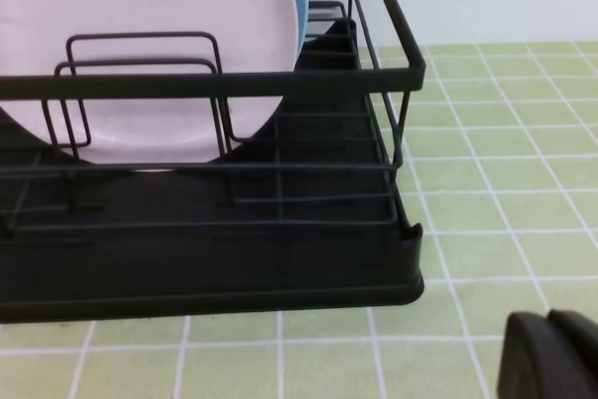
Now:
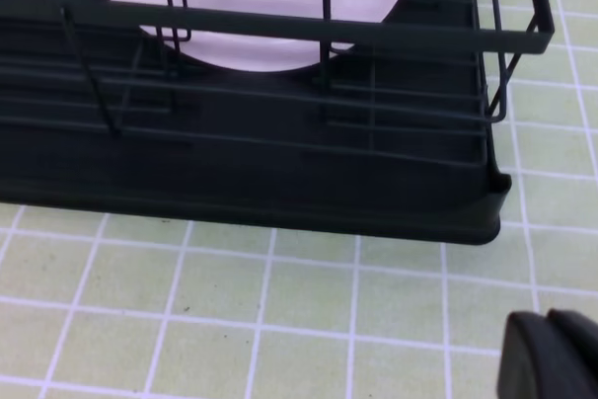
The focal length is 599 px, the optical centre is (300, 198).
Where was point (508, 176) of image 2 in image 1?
[419, 226]
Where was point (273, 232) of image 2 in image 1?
[187, 320]
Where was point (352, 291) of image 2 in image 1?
[277, 368]
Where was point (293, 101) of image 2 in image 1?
[200, 191]
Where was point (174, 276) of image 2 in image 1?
[73, 379]
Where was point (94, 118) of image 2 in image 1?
out of view
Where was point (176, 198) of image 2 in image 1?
[75, 295]
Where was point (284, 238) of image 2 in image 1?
[199, 324]
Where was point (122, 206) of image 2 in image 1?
[15, 313]
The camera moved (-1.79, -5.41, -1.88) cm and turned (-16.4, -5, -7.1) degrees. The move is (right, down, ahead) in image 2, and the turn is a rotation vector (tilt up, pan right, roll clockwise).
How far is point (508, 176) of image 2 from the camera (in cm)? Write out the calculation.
In image 1: (419, 226)
Lens distortion: small
Without the rotation = (419, 226) rotated by (16.4, 5, 7.1) degrees = (485, 70)
Parallax in y = 70 - 176 = -106 px
Pixels from centre = 70 - 198 = -128 px
Depth = (focal length * move down - pixels from centre * move ahead) / parallax = (599 * (-5.41) - (-128) * (-1.88)) / (-106) = (-3240.59 - 240.64) / (-106) = -3481.23 / (-106) = 32.8 cm
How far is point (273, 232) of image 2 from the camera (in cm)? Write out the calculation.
In image 1: (187, 320)
Lens distortion: small
Without the rotation = (187, 320) rotated by (16.4, 5, 7.1) degrees = (238, 135)
Parallax in y = 135 - 232 = -97 px
Pixels from centre = 135 - 198 = -63 px
Depth = (focal length * move down - pixels from centre * move ahead) / parallax = (599 * (-5.41) - (-63) * (-1.88)) / (-97) = (-3240.59 - 118.44) / (-97) = -3359.03 / (-97) = 34.6 cm
